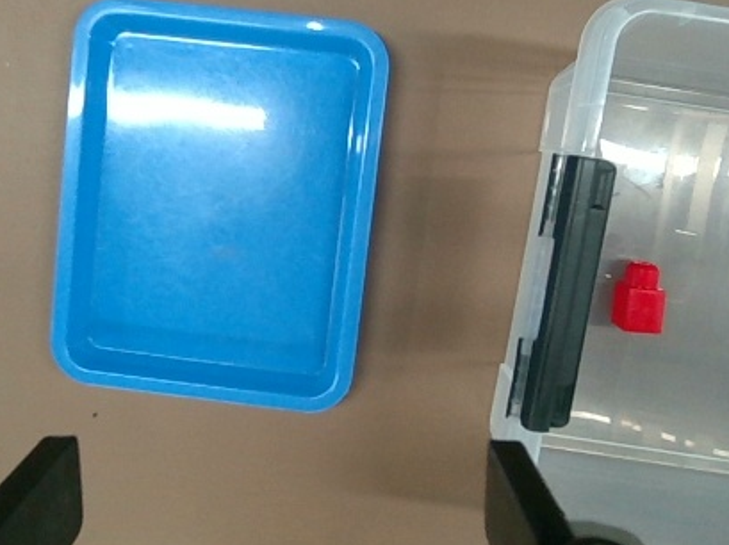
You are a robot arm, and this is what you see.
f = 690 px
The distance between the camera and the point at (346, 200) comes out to 60 cm.
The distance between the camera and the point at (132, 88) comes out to 58 cm.
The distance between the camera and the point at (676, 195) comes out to 60 cm.
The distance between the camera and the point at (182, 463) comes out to 64 cm.
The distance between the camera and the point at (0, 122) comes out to 58 cm.
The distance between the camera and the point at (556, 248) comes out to 44 cm.
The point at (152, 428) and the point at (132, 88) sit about 31 cm from each other.
